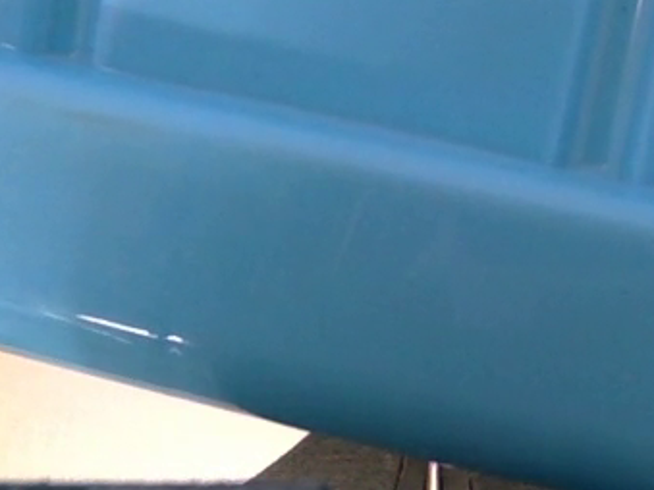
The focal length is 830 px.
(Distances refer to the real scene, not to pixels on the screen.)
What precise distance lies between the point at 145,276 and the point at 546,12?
52 millimetres

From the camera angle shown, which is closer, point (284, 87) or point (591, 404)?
point (591, 404)

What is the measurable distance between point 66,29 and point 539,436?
73 mm

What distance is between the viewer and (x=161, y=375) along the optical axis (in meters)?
0.090

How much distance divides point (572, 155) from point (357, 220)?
1.10 inches

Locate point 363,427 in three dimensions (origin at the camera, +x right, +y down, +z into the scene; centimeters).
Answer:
(0.4, 1.8, 8.3)

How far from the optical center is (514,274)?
0.078m

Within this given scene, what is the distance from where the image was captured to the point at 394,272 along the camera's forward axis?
0.081 meters

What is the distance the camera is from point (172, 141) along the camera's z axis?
0.086 meters

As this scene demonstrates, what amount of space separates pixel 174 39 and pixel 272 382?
4.3 centimetres

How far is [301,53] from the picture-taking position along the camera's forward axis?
0.321 feet

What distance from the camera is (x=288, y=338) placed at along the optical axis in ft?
0.278

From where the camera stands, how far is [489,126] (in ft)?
0.307

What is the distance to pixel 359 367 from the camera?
3.26 inches

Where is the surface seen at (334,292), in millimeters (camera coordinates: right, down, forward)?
(1, 5, 83)

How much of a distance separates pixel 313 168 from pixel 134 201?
19 millimetres

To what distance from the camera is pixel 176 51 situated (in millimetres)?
102

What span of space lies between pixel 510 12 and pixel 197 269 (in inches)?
1.73

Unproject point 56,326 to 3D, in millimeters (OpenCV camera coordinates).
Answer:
(-28, 9, 93)

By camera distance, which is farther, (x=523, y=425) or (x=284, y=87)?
(x=284, y=87)
